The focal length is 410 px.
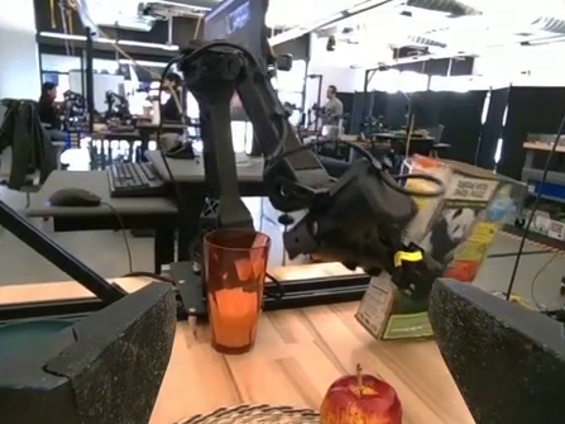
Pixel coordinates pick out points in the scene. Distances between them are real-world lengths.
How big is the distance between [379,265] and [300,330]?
0.181 m

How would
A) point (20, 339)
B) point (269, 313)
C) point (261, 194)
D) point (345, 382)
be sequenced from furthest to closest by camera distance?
point (261, 194), point (269, 313), point (20, 339), point (345, 382)

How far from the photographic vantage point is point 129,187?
1095mm

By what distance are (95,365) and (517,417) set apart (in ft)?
0.253

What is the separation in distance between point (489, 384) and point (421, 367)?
529 mm

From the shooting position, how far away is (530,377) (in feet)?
0.243

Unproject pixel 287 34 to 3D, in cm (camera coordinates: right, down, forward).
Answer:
(5.9, -214.9, 500.8)

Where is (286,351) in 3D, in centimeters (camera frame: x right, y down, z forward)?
(0.5, 19.5, 57.1)

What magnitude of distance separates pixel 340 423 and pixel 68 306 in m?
0.446

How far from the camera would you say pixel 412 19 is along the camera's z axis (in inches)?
199.12

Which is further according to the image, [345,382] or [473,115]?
[473,115]

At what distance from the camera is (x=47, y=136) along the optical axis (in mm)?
3409

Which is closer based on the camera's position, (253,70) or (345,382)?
(345,382)

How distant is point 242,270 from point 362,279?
1.120 ft

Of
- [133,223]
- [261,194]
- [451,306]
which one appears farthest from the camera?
[261,194]

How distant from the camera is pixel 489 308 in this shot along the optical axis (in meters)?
0.086

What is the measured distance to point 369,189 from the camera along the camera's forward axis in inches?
17.64

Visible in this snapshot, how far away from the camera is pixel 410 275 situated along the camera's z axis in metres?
0.511

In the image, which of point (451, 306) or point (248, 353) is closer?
point (451, 306)

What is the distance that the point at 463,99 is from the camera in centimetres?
481.3

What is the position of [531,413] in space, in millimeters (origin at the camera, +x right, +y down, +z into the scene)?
(45, 36, 74)

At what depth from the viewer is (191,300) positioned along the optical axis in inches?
25.33

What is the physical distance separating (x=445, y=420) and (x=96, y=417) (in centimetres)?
49.5
